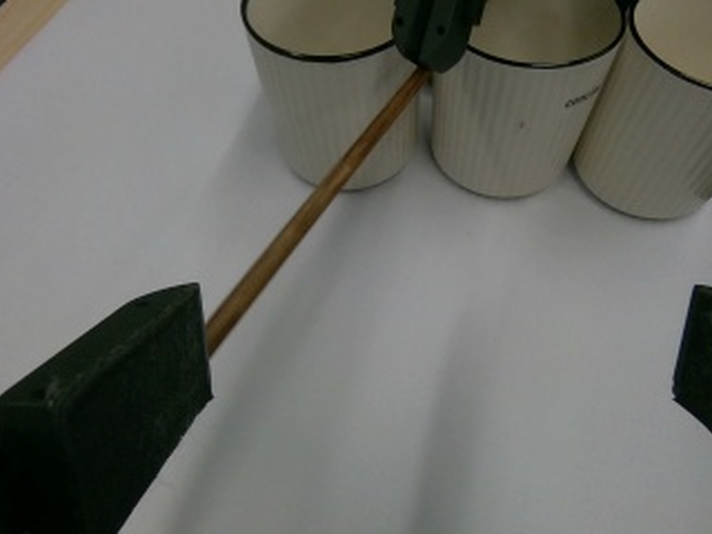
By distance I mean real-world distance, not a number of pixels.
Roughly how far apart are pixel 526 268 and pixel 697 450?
117 mm

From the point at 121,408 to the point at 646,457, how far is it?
0.226 m

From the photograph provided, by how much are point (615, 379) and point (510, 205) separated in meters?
0.113

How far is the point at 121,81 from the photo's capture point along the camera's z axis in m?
0.366

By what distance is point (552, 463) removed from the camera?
0.689 feet

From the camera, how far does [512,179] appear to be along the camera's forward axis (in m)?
0.265

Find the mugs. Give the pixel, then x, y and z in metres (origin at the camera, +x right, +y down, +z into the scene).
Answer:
(506, 101), at (0.071, -0.078, 0.222)

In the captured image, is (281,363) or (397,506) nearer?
(397,506)

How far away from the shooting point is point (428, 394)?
0.231 meters

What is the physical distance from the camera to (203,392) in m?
0.085

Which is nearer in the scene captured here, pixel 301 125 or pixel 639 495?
pixel 639 495

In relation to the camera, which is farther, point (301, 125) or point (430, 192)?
point (430, 192)

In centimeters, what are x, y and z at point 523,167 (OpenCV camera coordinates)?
(9.2, -5.4, 25.8)

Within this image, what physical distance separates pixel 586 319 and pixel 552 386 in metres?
0.042

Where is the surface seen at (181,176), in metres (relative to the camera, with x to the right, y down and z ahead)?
(-0.109, -0.057, 0.314)

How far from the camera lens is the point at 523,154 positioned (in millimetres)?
249

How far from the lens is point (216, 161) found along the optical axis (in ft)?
1.043

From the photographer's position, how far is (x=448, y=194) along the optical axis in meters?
0.290
